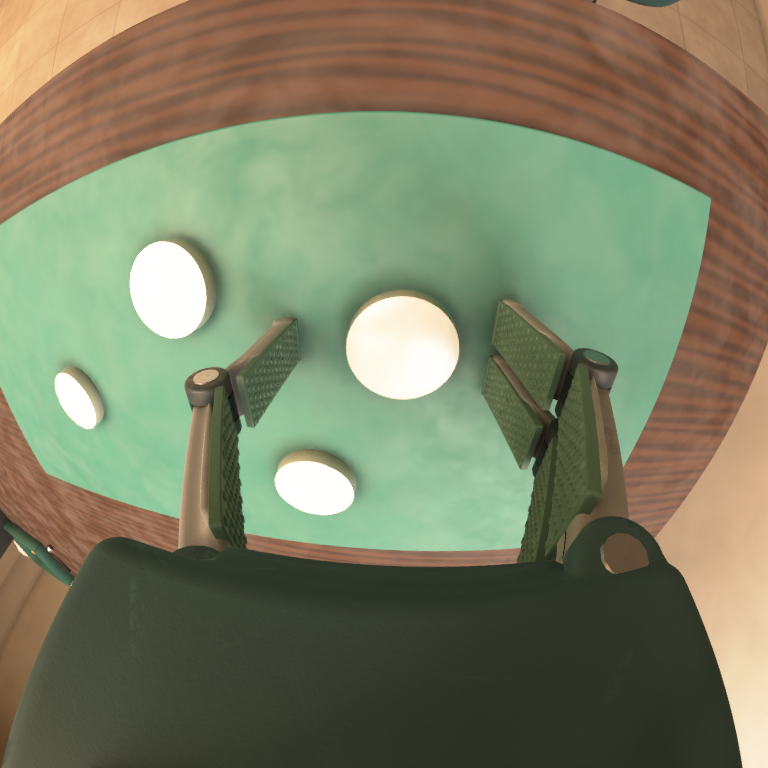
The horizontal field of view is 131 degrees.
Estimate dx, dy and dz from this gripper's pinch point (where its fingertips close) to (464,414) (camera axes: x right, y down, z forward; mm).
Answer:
(46, 35, 36)

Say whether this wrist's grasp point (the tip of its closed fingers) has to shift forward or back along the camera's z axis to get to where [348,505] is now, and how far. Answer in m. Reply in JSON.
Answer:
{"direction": "forward", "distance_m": 0.068}

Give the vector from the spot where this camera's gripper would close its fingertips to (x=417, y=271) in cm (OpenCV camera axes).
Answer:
(1.1, -4.3, -0.8)

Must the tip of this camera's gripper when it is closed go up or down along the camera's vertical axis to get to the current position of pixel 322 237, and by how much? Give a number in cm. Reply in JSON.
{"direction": "up", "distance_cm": 6.0}

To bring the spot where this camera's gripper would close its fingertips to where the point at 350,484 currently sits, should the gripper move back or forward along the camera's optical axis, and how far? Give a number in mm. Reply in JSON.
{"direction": "forward", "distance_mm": 56}

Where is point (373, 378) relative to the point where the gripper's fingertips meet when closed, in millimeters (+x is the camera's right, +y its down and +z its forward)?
(-12, 13, 8)

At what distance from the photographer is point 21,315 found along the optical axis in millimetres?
182

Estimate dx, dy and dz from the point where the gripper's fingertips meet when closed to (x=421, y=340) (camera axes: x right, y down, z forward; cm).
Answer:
(1.3, -0.7, -0.4)

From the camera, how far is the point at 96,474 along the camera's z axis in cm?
28.4

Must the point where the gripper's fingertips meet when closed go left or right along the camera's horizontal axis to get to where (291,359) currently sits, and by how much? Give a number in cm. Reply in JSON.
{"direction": "left", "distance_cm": 5.7}

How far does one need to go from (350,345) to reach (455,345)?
0.055 metres

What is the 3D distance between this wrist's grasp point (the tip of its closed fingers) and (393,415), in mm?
53

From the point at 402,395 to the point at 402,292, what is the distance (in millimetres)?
58

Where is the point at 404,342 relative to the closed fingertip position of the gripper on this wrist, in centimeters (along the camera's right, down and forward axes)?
(0.4, -0.6, -0.3)

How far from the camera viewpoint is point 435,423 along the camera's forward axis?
0.708 feet

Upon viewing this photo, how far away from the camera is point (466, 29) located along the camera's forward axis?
0.100 m

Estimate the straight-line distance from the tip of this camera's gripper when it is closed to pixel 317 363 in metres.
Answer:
0.051

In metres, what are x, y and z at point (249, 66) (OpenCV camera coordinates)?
(-0.073, -0.173, 0.114)

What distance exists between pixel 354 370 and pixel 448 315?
59 millimetres

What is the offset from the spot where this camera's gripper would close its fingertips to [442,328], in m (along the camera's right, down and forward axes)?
(0.024, -0.013, -0.008)
